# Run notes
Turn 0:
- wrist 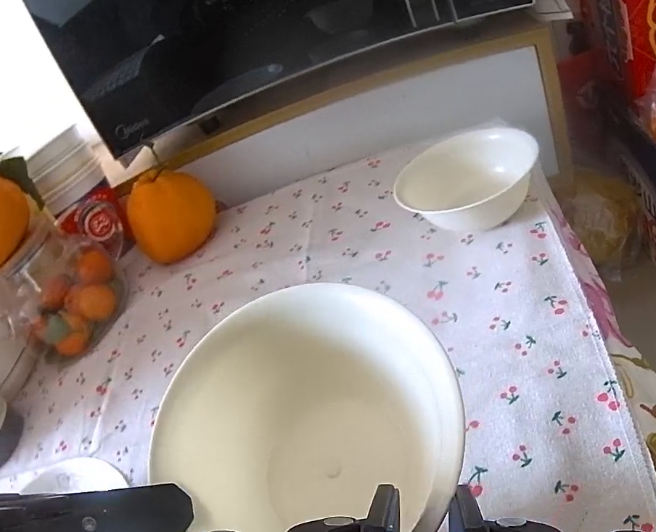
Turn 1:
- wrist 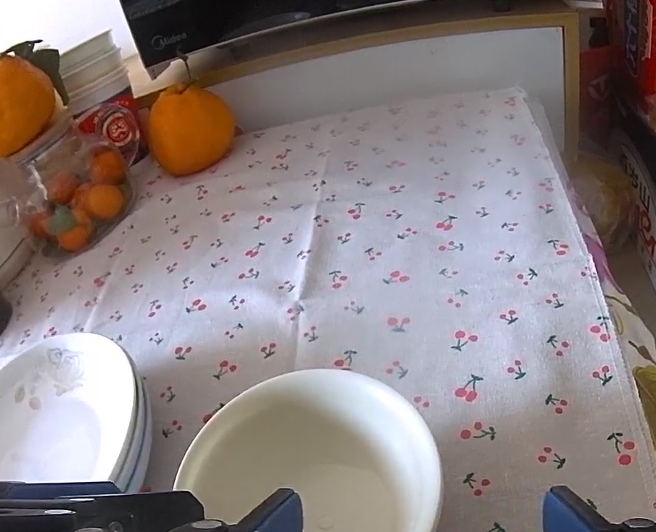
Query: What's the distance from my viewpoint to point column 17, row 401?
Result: 34.1 cm
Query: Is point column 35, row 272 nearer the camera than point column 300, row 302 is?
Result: no
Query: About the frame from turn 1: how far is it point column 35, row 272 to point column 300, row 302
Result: 34.7 cm
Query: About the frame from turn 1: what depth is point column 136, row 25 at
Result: 51.9 cm
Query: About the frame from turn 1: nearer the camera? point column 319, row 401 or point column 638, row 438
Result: point column 319, row 401
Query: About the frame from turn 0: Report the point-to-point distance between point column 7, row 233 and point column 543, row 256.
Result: 46.7 cm
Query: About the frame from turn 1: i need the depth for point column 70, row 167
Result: 50.8 cm
